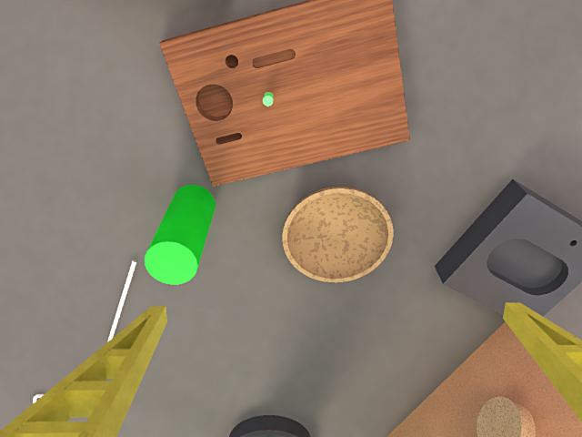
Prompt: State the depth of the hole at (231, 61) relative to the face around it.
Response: approx. 9 mm

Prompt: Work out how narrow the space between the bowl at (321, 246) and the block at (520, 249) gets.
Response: approx. 53 mm

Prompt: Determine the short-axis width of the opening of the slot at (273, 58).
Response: approx. 6 mm

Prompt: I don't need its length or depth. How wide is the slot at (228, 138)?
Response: approx. 5 mm

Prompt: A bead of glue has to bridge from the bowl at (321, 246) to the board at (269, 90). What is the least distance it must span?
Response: approx. 19 mm

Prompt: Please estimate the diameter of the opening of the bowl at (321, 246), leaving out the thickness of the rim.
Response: approx. 75 mm

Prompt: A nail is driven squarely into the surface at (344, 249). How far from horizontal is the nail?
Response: approx. 63 degrees

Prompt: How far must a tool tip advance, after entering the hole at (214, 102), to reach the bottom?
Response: approx. 10 mm

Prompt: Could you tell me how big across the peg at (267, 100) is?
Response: approx. 6 mm

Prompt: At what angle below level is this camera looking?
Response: approx. 60 degrees

